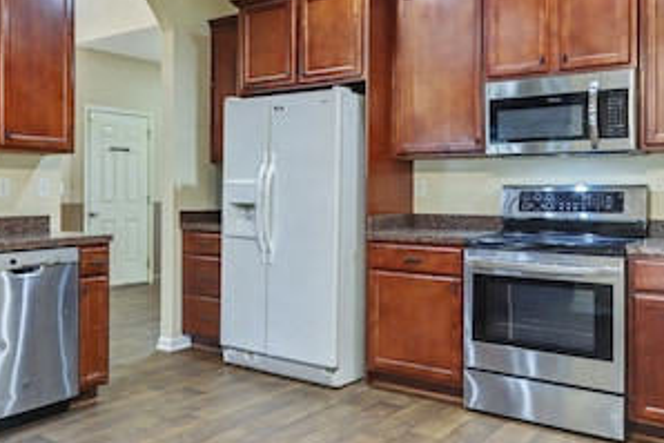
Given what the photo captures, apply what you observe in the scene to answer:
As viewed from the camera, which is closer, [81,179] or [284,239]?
[284,239]

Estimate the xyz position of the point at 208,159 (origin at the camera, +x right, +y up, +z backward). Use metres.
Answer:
(-0.95, 0.47, -4.87)

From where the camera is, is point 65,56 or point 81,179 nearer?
point 65,56

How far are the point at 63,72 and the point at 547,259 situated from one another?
272 cm

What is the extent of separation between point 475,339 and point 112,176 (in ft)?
16.1

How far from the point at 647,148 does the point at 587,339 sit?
100 cm

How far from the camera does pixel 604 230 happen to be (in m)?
3.73

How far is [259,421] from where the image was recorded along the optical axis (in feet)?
10.9

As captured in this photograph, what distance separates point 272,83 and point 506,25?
147 centimetres

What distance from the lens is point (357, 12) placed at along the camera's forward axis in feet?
13.1

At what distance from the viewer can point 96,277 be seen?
3444mm

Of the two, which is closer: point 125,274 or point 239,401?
point 239,401

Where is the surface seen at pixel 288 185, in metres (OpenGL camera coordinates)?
(-0.28, 0.22, -4.02)

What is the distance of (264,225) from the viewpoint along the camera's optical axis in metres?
4.10

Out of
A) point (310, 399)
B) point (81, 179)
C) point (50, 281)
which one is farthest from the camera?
point (81, 179)

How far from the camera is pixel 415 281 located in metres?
3.85

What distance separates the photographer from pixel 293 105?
3.99 meters

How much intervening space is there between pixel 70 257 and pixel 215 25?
2.31 meters

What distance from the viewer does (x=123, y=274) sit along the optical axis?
7.31 m

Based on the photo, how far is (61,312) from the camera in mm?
3196

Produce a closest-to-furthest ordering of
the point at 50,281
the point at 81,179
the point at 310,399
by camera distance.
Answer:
the point at 50,281, the point at 310,399, the point at 81,179

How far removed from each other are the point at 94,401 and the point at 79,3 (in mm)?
4032

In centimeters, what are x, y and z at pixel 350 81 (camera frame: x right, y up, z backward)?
(10, 86, -404)
